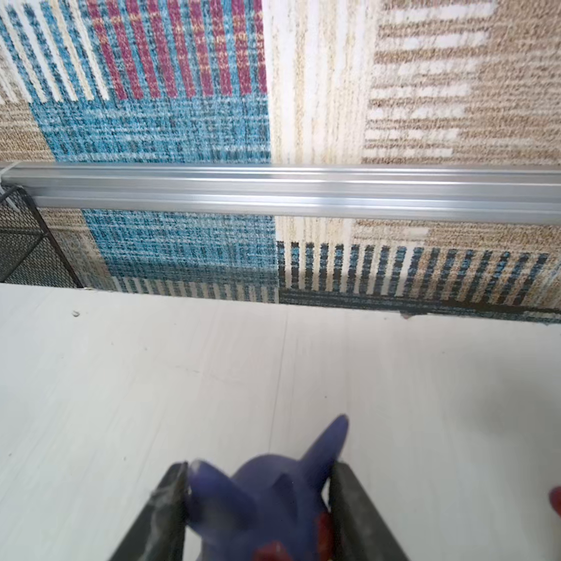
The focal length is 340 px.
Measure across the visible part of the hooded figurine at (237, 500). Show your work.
Physical span ≈ 3.7 cm
Endpoints: (187, 494), (328, 512)
Span in pixels = √((328 − 187)² + (512 − 494)²) = 142 px
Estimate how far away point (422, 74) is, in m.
0.229
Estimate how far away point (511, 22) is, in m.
0.203
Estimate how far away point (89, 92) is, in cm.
27.9
